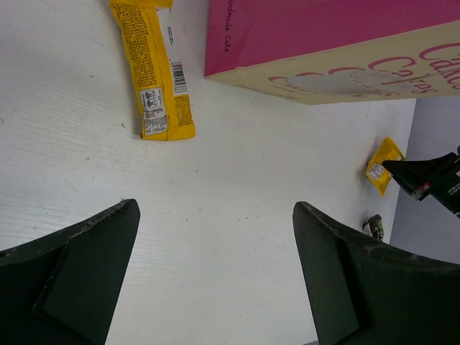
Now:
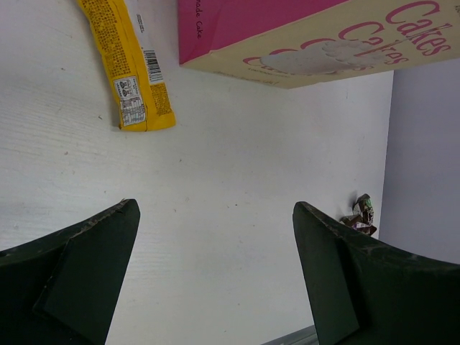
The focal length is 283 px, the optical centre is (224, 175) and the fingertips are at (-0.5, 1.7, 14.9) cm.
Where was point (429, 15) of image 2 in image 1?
out of view
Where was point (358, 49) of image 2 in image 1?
[386, 79]
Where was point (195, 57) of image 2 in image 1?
[220, 70]
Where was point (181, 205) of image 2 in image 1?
[193, 215]
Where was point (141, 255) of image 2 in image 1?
[149, 262]
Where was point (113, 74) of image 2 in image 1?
[140, 85]
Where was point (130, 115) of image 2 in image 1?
[152, 125]
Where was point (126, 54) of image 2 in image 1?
[154, 65]
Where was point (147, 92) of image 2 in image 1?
[171, 103]
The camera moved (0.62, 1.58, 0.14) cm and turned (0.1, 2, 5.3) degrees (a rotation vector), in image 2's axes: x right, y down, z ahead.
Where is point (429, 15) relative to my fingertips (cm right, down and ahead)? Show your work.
In image 1: out of view, so can't triangulate
Depth ≈ 19.2 cm
Right of the camera ≈ 14.1 cm
Down from the camera ≈ -11.0 cm
From the fingertips = (right, down, depth) − fingertips = (14.1, -11.0, 19.2) − (-0.5, 1.7, 14.9) = (14.6, -12.7, 4.3) cm
Between the fingers? no
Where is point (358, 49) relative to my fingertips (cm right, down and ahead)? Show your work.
In image 1: (386, 79)
Lens distortion: small
Without the rotation = (386, 79) rotated by (-0.1, -2, -5.3) degrees = (364, 67)
Shift in y = 67 − 49 = 18 px
Pixels from centre = 67 − 175 = -108 px
Depth = (focal length × move down − pixels from centre × move ahead) / shift = (283 × 1.58 − (-108) × 0.14) / 18 = (447.14 − (-15.12)) / 18 = 462.26 / 18 = 25.7 cm
Right of the camera = (x − centre x) × depth / focal length = (358 − 224) × 25.7 / 283 = 12.2 cm
Down from the camera = (y − centre y) × depth / focal length = (49 − 175) × 25.7 / 283 = -11.4 cm
From the fingertips = (right, down, depth) − fingertips = (12.2, -11.4, 25.7) − (-0.5, 1.7, 14.9) = (12.7, -13.1, 10.8) cm
Between the fingers? no
